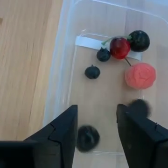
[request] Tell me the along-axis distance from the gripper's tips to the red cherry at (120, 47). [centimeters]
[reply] Along the tool axis, the red cherry at (120, 47) sits beyond the tool tip by 6.7 cm.
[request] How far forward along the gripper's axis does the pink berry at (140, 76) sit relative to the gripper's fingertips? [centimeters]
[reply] Ignoring sideways offset, the pink berry at (140, 76) is ahead of the fingertips along the tool axis by 5.5 cm.
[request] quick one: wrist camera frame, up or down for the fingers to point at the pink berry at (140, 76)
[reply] In the camera picture, the jaws need to travel toward the pink berry at (140, 76) by going up.
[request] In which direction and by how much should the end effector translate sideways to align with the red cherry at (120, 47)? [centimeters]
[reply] The arm's lateral step to align the jaws with the red cherry at (120, 47) is 3.2 cm right.
